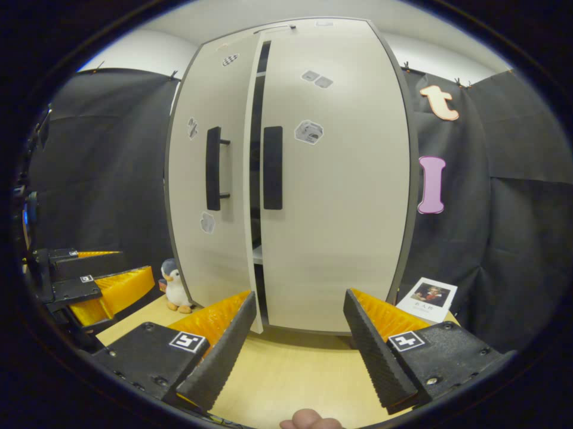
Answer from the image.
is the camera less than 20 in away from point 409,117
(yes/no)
Yes
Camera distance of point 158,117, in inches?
Somewhere near 24.4 in.
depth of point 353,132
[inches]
It's 9.9 in away.
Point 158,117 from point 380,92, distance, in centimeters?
approx 88.5 cm
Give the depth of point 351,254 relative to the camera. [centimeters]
Depth: 30.3 cm.
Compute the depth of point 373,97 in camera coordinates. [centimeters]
I'd estimate 22.7 cm.
